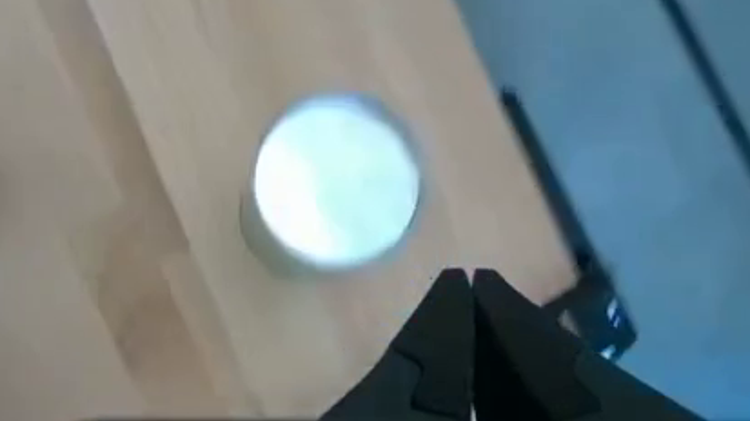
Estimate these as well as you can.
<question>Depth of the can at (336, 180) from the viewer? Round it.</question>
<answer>It's roughly 22 cm from the lens.</answer>
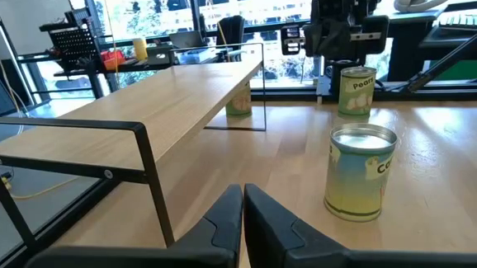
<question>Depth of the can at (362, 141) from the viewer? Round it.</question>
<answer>It's roughly 30 cm from the lens.</answer>
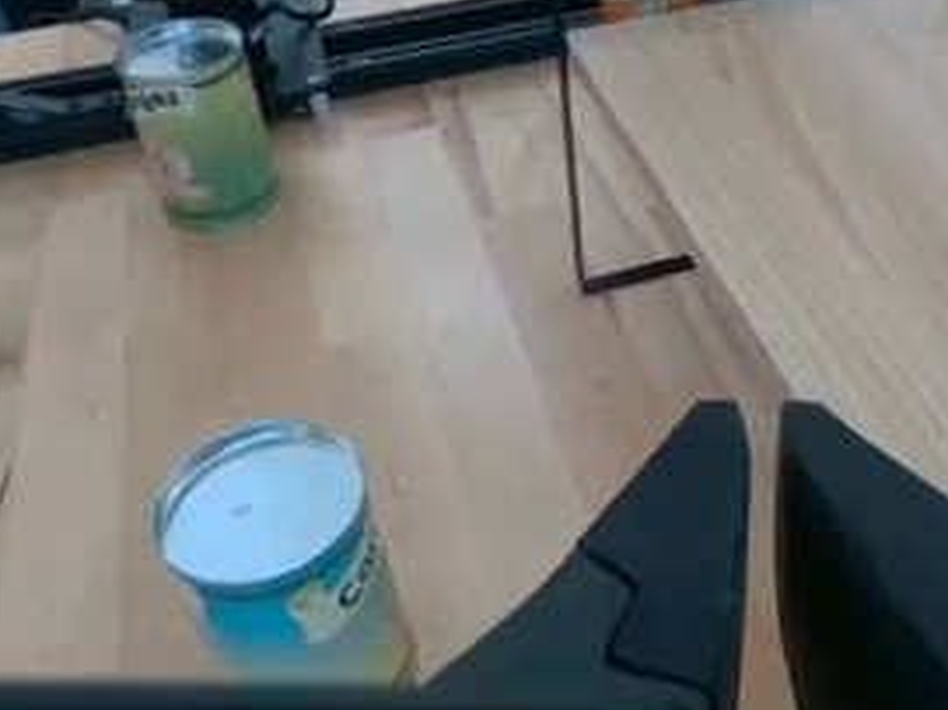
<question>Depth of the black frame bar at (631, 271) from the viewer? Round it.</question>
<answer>It's roughly 60 cm from the lens.</answer>
